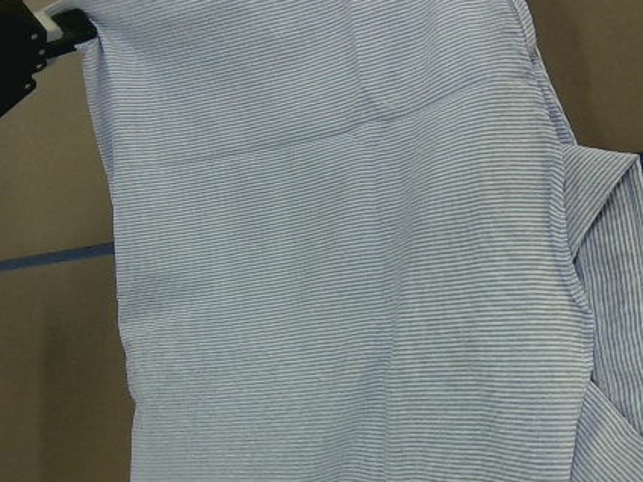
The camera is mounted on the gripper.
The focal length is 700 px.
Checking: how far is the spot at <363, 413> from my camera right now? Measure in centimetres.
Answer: 42
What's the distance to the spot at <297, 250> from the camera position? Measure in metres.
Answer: 0.47
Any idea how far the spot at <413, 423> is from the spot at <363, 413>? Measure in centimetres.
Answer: 4
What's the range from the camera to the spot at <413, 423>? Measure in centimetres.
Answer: 40
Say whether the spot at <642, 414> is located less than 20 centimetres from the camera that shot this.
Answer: no
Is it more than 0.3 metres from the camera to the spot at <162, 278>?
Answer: yes
